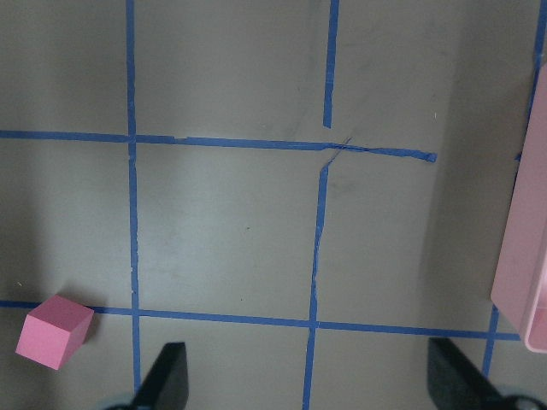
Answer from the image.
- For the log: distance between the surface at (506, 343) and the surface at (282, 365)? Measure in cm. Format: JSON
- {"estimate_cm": 30.4}
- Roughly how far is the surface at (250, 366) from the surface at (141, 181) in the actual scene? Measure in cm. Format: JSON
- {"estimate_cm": 29.6}
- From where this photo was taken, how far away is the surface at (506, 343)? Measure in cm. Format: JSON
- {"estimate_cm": 52.8}
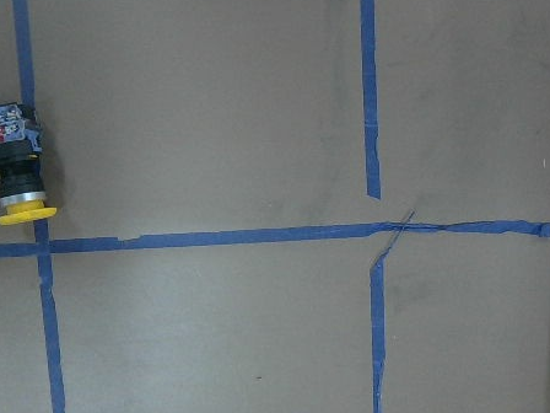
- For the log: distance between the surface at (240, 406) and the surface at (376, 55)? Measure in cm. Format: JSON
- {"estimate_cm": 28.4}
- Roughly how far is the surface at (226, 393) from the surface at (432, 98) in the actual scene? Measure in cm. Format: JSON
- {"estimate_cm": 27.3}
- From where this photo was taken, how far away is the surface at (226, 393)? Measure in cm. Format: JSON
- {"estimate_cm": 43.8}
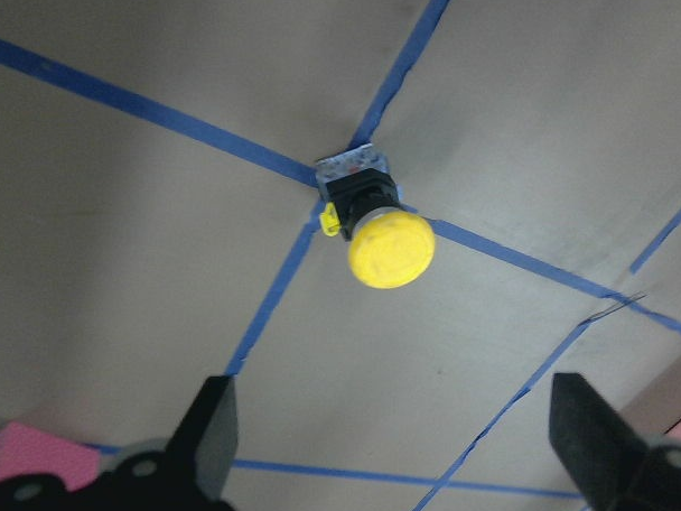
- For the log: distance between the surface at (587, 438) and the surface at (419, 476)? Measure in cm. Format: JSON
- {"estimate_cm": 35.7}
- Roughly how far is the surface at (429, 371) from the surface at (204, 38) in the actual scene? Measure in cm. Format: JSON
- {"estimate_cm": 26.4}
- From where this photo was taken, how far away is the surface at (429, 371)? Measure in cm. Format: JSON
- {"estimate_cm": 37.7}
